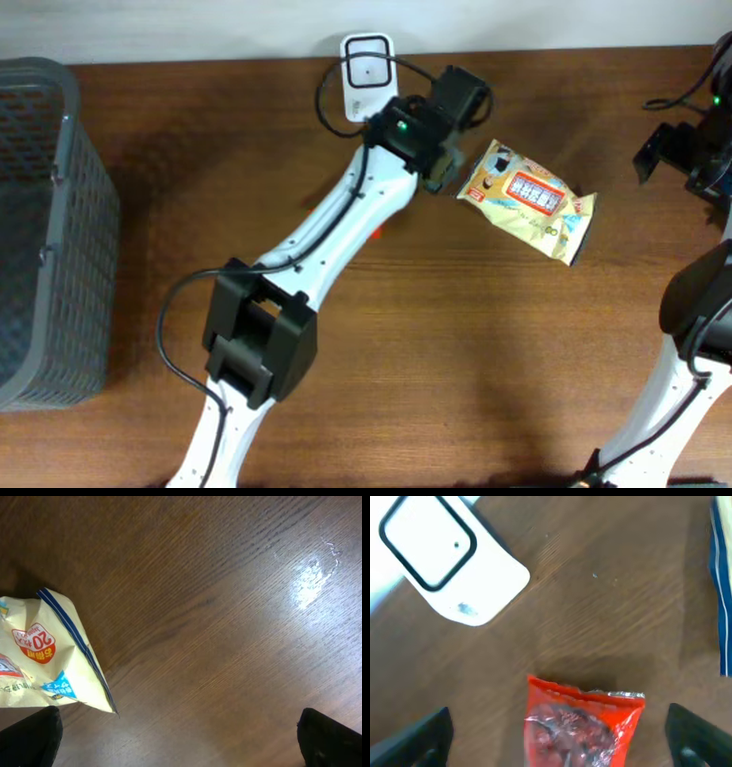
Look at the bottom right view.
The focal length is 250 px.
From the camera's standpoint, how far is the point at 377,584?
1.141 feet

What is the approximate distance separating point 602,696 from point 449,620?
8.40 inches

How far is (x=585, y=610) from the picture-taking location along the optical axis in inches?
9.51

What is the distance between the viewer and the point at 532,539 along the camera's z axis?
0.895 feet

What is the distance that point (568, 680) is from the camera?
0.24m

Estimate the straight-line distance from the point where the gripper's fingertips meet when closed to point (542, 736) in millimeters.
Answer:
145

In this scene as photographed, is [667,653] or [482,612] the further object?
[482,612]

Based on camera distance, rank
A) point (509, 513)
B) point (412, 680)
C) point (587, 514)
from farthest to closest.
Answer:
point (412, 680) > point (509, 513) > point (587, 514)

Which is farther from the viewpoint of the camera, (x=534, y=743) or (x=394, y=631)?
(x=394, y=631)

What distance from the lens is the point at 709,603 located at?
7.73 inches

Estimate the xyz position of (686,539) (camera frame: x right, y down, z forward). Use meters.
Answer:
(0.118, -0.080, 0.207)

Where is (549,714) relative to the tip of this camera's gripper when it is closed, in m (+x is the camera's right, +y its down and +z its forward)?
(-0.005, 0.042, 0.129)

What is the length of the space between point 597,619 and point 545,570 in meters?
0.08

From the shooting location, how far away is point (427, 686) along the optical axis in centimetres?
32.5

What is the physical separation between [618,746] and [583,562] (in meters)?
0.17

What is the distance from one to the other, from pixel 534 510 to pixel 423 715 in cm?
29.2

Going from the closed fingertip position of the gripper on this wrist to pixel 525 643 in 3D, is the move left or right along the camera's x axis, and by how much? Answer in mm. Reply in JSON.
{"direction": "left", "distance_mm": 30}

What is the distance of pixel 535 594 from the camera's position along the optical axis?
266mm

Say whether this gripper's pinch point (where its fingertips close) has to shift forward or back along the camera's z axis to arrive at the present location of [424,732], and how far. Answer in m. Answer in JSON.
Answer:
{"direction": "back", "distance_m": 0.019}

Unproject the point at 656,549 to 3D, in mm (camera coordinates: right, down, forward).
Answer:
(95, -74, 217)

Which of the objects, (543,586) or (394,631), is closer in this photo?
(543,586)

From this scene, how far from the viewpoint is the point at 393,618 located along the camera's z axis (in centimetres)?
36.3

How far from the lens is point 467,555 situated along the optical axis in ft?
0.73

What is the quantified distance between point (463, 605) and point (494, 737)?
150mm

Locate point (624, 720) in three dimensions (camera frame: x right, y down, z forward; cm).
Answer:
(5.9, 7.2, 19.5)

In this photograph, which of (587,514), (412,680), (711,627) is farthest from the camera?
(412,680)

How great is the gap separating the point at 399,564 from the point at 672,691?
0.28m
